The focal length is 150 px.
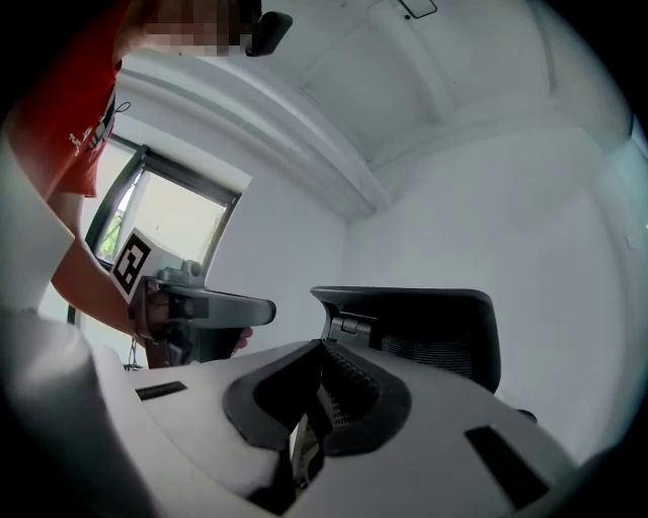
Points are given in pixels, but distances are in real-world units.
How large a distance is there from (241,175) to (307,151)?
0.520 m

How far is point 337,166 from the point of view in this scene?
3.819ft

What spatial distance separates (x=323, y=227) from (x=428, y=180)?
3.680 ft

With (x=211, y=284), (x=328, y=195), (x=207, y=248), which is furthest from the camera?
(x=328, y=195)

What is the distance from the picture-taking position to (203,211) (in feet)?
3.400

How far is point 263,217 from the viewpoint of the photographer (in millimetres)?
1030

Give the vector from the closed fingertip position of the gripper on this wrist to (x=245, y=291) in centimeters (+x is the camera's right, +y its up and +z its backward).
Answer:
(-48.9, -15.8, -78.3)

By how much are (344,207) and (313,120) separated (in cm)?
88.9

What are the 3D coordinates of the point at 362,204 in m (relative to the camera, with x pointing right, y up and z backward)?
(0.386, 0.537, -1.460)

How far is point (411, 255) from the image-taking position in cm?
111.5

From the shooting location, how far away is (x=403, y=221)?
1265 millimetres

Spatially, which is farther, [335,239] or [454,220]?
[335,239]

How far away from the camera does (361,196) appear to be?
1.400 metres

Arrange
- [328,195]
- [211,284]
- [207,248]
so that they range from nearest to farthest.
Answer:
[211,284]
[207,248]
[328,195]

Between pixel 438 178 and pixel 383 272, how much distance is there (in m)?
1.034

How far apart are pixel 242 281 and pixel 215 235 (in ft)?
1.760

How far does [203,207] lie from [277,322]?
1099 millimetres

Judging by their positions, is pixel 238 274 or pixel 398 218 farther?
pixel 398 218

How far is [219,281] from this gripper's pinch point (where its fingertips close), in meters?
0.914

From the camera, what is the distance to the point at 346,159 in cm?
107.6

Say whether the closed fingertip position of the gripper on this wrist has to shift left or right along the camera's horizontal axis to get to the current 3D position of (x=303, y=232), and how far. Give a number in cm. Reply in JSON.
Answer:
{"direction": "left", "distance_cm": 17.1}

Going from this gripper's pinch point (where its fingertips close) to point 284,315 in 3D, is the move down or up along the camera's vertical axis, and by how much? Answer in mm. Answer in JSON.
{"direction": "down", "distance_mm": 359}

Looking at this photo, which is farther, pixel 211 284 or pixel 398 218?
pixel 398 218

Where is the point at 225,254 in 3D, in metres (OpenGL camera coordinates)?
(-0.596, 0.024, -0.827)

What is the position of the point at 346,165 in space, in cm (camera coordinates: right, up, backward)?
(18.3, 76.3, -113.2)

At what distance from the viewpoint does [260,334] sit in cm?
91.2

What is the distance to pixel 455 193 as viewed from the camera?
3.239 feet
